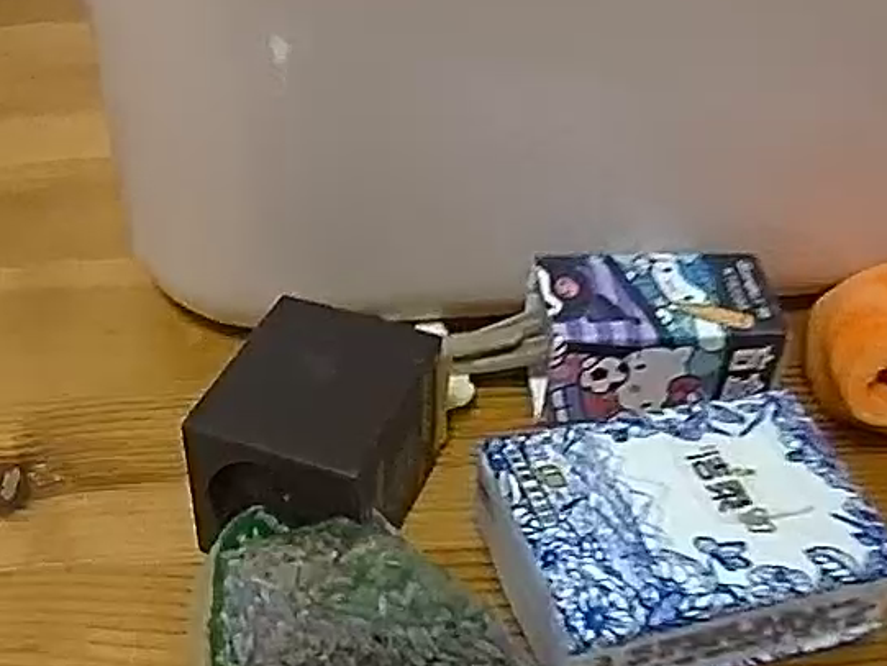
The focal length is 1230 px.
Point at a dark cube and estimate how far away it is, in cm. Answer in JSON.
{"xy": [323, 420], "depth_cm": 19.9}
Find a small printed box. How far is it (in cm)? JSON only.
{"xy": [705, 538], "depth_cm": 19.4}
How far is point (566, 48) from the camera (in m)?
0.204
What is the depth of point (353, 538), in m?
0.185
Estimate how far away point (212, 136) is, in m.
0.217
